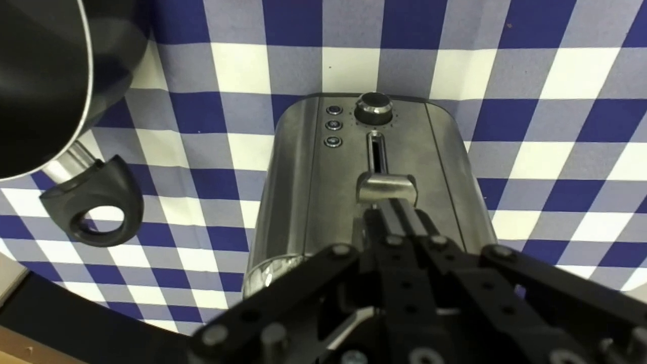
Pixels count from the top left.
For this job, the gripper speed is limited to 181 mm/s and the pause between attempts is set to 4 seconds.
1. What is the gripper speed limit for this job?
181 mm/s
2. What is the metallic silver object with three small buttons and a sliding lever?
It is a toaster.
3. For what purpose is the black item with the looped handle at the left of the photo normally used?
It is normally used for cooking food on a stove.
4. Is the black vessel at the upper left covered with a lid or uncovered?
Uncovered
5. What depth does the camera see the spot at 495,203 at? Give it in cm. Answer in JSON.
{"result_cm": 36.0}
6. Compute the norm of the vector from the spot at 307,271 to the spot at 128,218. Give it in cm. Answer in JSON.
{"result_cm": 21.2}
